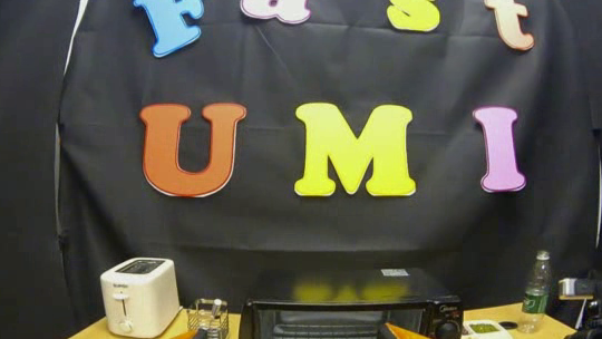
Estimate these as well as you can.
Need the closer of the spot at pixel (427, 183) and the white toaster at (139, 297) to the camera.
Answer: The white toaster at (139, 297).
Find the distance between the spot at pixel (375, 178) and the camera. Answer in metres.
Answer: Approx. 0.905 m.
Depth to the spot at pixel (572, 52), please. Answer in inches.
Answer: Approx. 37.0 in.
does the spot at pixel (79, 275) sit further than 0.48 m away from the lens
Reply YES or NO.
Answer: YES.
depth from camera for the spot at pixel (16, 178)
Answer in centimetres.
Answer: Approx. 69.5 cm.
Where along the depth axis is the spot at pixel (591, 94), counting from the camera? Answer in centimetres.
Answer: Approx. 91.2 cm.
